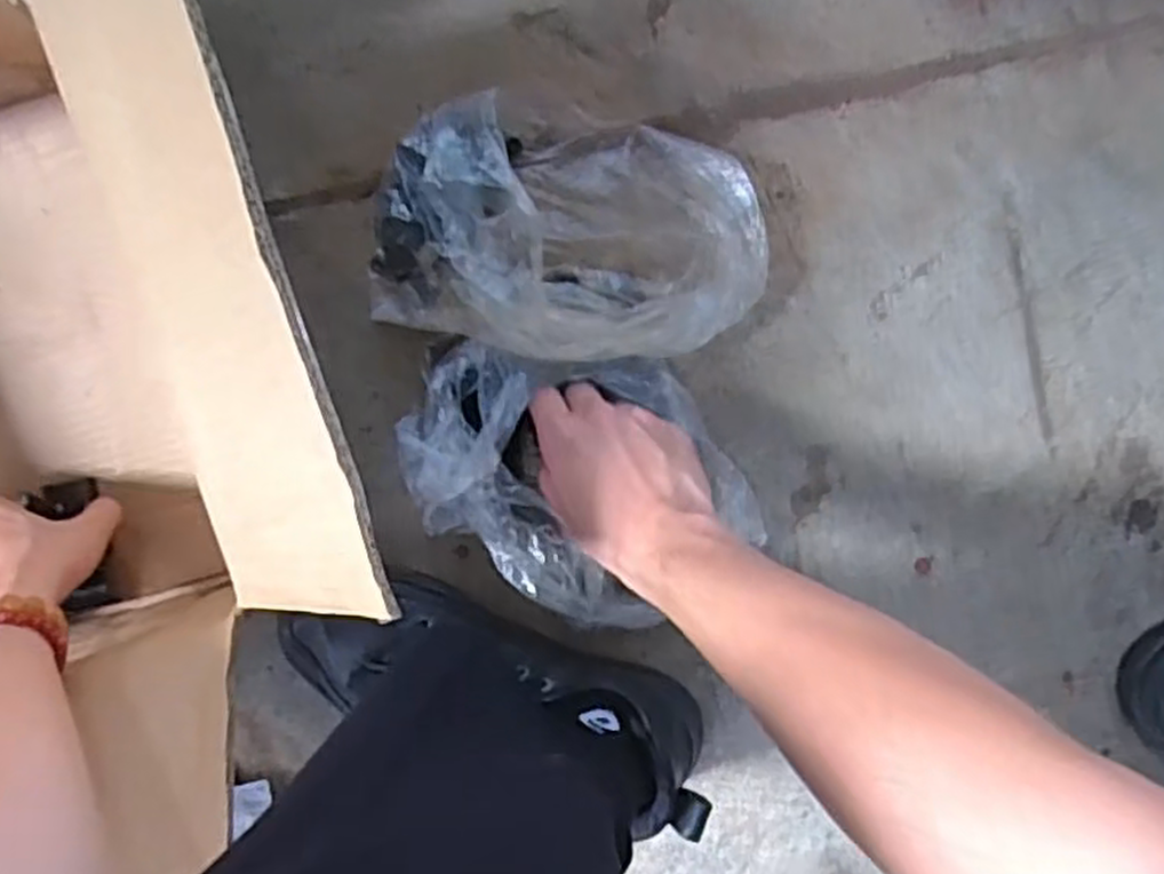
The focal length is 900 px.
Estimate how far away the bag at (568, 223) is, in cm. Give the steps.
Endpoints: (378, 193), (767, 283)
Physical size: about 23.4 cm
Size in pixels = sqrt((767 - 378)^2 + (283 - 193)^2) = 399 px
Depth = focal length * physical size / size in pixels = 900 * 23.4 / 399 = 52.8 cm
